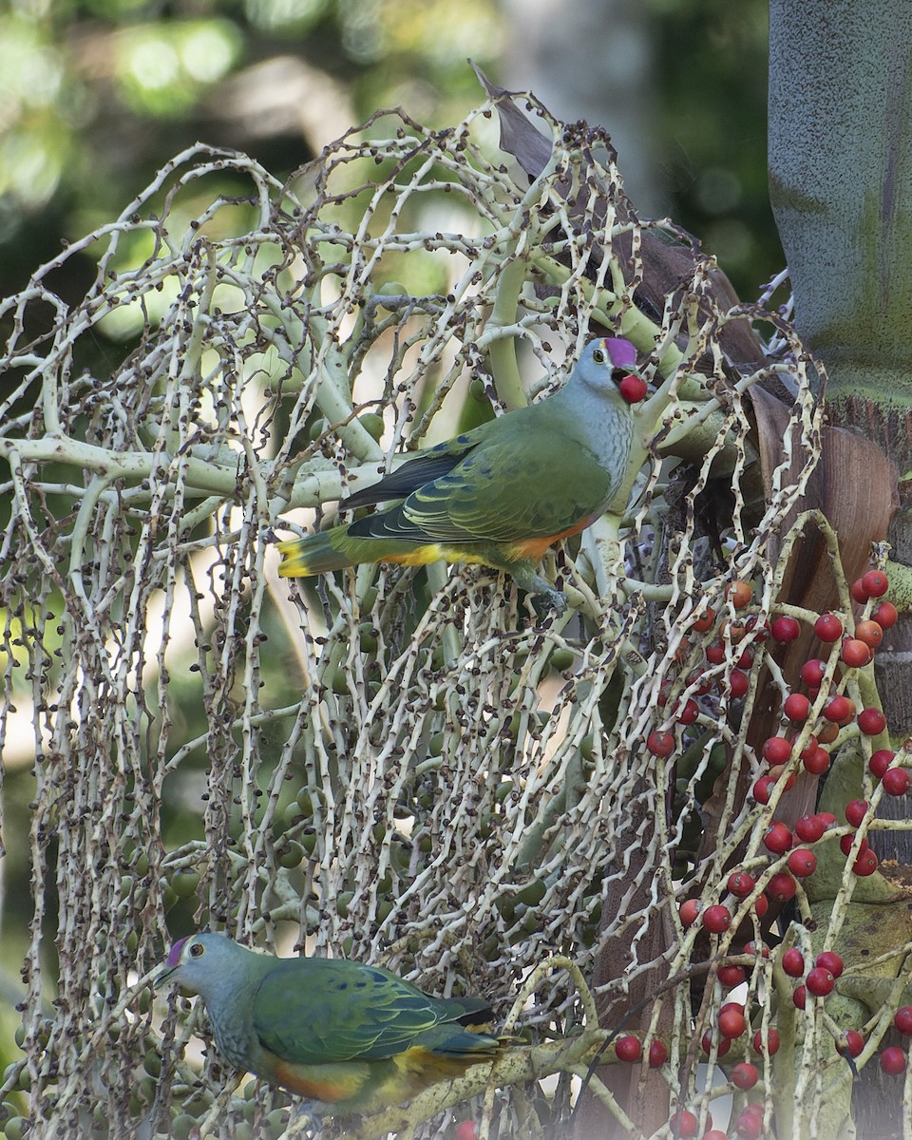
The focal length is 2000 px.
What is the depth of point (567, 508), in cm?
101.2
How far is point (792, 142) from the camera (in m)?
1.156
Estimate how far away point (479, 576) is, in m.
1.033
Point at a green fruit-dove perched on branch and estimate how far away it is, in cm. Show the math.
Location: (497, 481)
Edge pixels: (289, 577), (644, 392)
Span in the image = √((644 - 289)² + (577 - 392)²) = 400 px
Actual span ≈ 20.5 cm
Depth = focal length · actual span / span in the image = 2000 · 20.5 / 400 = 102.5 cm
